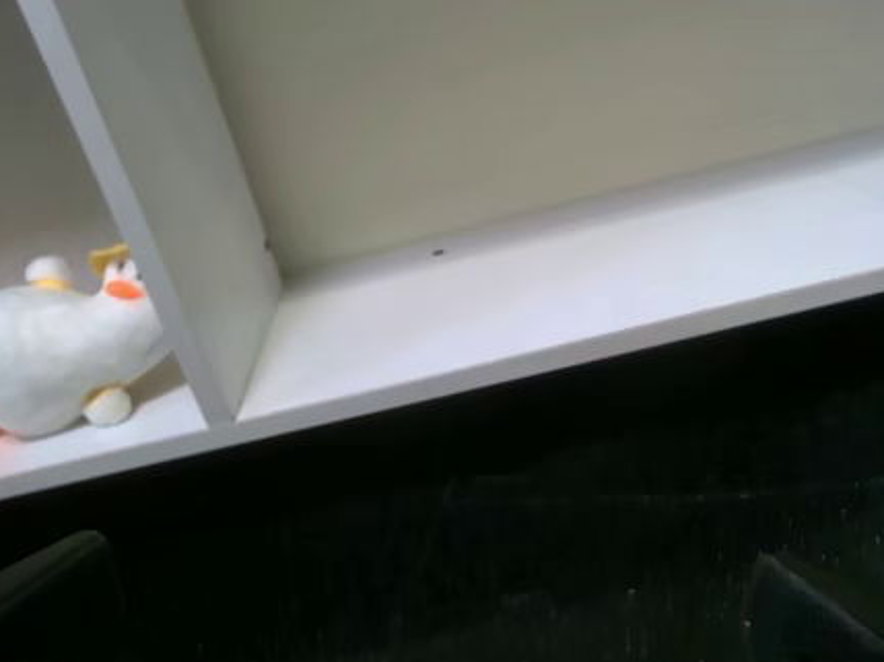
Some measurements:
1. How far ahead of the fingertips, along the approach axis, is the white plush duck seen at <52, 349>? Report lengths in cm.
Roughly 20.5cm
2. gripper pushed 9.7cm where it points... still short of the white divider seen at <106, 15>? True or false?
True
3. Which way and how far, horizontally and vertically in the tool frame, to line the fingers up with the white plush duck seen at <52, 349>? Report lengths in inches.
7.5in left / 3.2in down
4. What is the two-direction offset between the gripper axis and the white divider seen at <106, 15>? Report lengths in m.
0.143m left / 0.062m up
